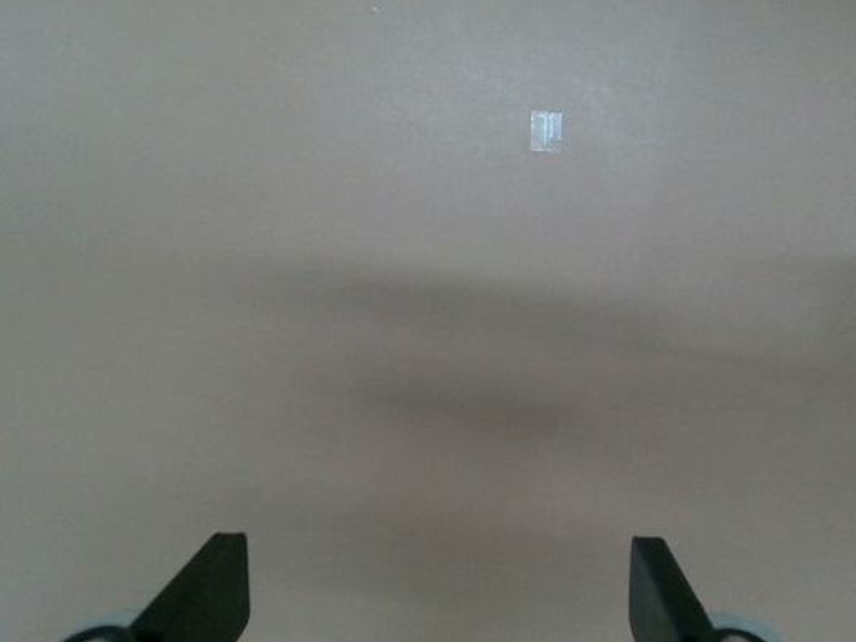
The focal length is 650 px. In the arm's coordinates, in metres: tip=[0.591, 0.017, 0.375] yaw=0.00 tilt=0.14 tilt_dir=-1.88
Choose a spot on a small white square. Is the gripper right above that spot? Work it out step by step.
Small white square: at (546, 124)
Spot straight below the gripper: (489, 276)
Offset right in the picture: about 0.048 m
Offset up in the picture: about 0.121 m
Picture right, in the arm's axes = (cos(yaw), sin(yaw)) = (cos(0.00), sin(0.00)) = (1.000, 0.000)
Picture up, in the arm's axes = (-sin(yaw), cos(yaw)) = (0.000, 1.000)
Move = offset right * picture right + offset up * picture up = 0.048 * (1.000, 0.000) + 0.121 * (0.000, 1.000) = (0.048, 0.121) m
Goal = tip + move = (0.591, 0.017) + (0.048, 0.121) = (0.639, 0.138) m
Length of the move = sqrt(0.048^2 + 0.121^2) = 0.130 m
Lined up (within 0.02 m)? 0.130 >= 0.02, so no
